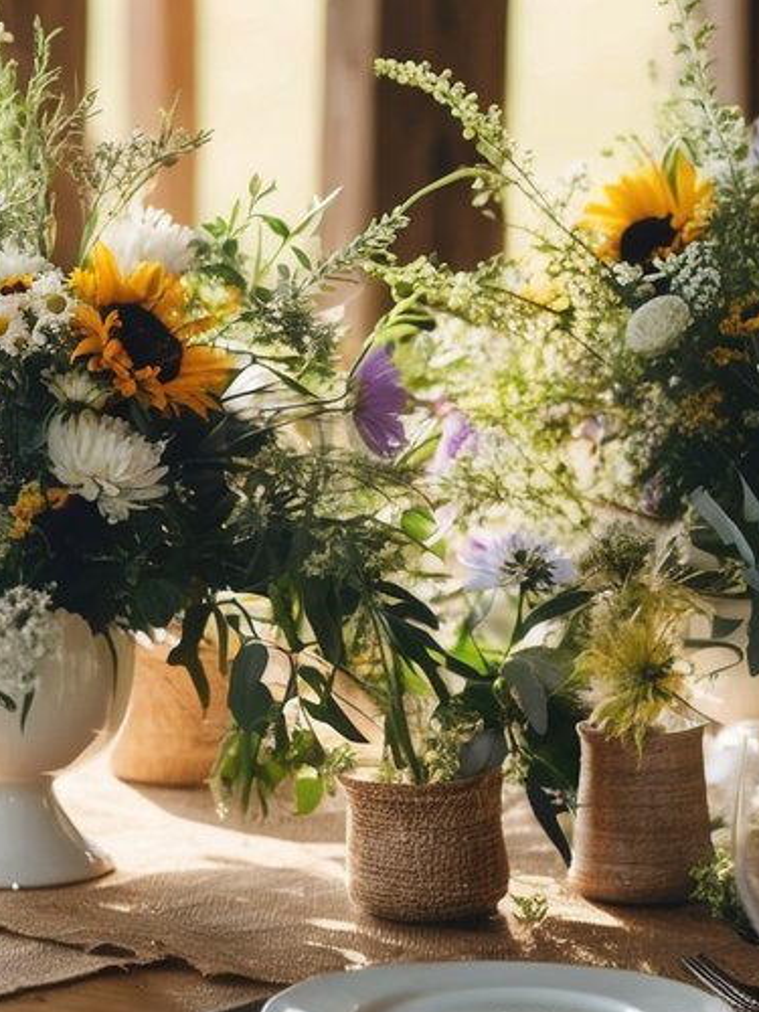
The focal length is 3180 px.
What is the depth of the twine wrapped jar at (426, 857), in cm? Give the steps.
Edges: (346, 848), (506, 848)
True size ≈ 9.0 cm
Size in the image = 506 - 346 = 160 px
Distance from the camera = focal length * true size / size in the image = 3180 * 9.0 / 160 = 178.9 cm
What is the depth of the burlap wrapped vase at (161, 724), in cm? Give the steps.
Edges: (165, 640), (165, 790)
True size ≈ 10.2 cm
Size in the image = 790 - 640 = 150 px
Distance from the camera = focal length * true size / size in the image = 3180 * 10.2 / 150 = 216.2 cm
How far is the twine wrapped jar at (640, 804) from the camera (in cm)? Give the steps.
Edges: (655, 729), (654, 907)
True size ≈ 10.3 cm
Size in the image = sqrt((655 - 654)^2 + (907 - 729)^2) = 178 px
Distance from the camera = focal length * true size / size in the image = 3180 * 10.3 / 178 = 184.0 cm
